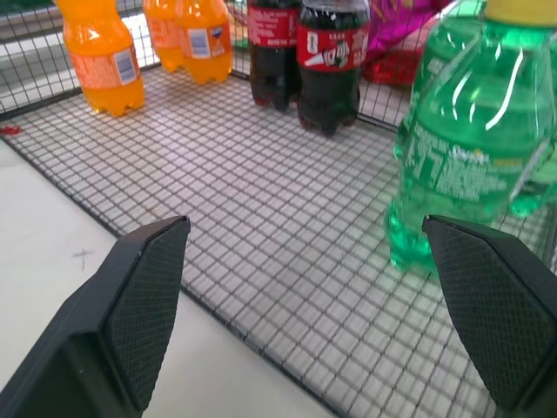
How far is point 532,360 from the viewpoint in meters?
0.062

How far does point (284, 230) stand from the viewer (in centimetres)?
25.1

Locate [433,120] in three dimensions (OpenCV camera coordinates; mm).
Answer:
(74, -41, 160)

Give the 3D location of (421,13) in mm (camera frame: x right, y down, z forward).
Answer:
(177, -236, 412)

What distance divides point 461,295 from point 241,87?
1.276ft

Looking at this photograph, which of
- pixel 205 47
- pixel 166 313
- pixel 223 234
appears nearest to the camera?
pixel 166 313

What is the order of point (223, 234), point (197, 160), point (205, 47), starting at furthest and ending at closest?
point (205, 47) → point (197, 160) → point (223, 234)

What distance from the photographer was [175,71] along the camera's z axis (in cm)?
46.2

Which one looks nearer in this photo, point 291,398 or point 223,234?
point 291,398

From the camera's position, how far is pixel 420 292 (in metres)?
0.215

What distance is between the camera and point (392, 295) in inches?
8.38

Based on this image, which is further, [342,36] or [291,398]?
[342,36]

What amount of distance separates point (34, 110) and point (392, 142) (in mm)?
393

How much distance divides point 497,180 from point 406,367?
0.106 metres

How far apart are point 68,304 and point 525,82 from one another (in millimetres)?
181

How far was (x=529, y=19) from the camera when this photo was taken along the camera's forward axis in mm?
133

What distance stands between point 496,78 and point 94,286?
167 millimetres

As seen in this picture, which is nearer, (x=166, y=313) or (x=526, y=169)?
(x=166, y=313)

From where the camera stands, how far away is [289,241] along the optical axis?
0.798 feet

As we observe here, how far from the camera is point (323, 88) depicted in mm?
305

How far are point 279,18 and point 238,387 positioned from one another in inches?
11.59

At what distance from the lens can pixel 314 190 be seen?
0.285 m

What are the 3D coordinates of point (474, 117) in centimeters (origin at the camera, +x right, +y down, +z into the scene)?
(8.8, -4.0, 15.1)
